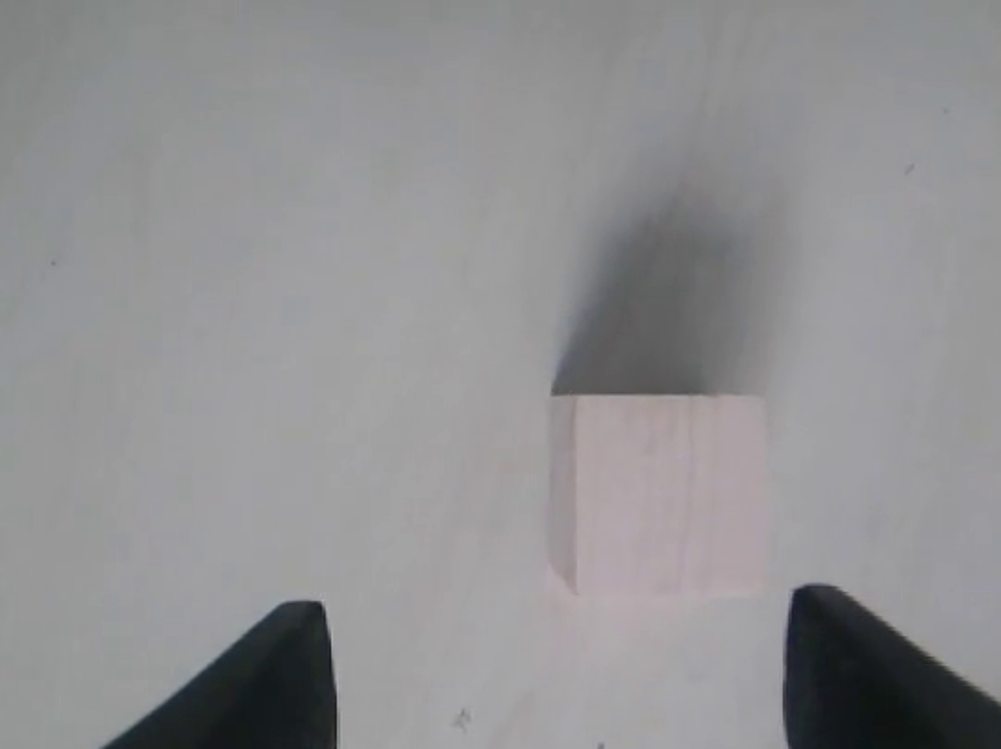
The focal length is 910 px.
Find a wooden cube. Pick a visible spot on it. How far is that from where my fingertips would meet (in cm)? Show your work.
Where the fingertips would meet: pixel (557, 665), depth ≈ 12.0 cm
Wooden cube: pixel (655, 489), depth ≈ 17.9 cm
Forward = object depth − fingertip depth = 17.9 − 12.0 = 5.9 cm
Right of the fingertips ≈ 2.0 cm
Down from the fingertips ≈ -1.8 cm
Distance = √(forward² + right² + down²) = √(5.9² + 2.0² + (-1.8)²) = 6.5 cm
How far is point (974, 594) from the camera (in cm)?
23.0
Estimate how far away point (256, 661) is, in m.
0.098
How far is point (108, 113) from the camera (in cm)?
20.3
